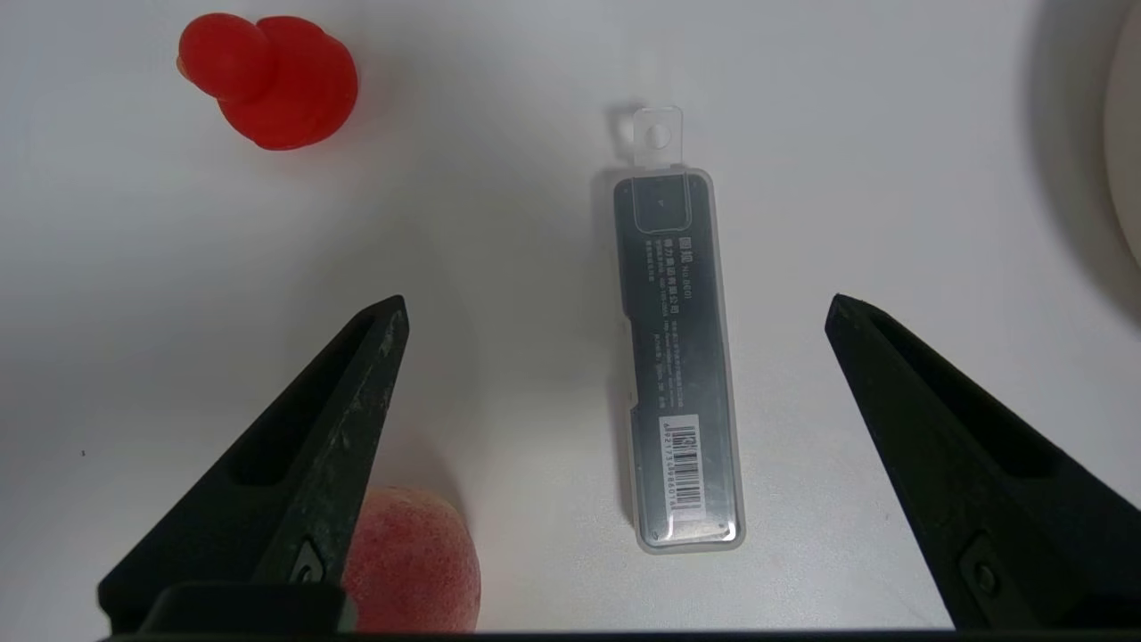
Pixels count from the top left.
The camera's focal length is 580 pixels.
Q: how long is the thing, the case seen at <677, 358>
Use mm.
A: It's about 159 mm long.
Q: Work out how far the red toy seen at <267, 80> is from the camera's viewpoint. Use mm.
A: The camera is 191 mm from the red toy seen at <267, 80>.
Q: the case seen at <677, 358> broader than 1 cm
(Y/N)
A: Y.
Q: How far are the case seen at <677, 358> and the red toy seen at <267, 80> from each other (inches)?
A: 6.5 in
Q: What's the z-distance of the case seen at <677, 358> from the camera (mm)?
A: It's 196 mm away.
